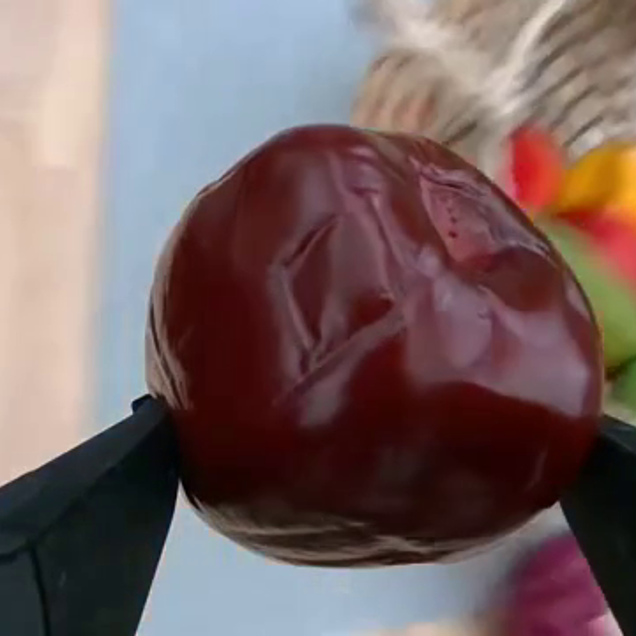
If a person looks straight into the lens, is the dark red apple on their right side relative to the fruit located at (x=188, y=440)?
no
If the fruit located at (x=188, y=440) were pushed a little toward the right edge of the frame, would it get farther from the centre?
no
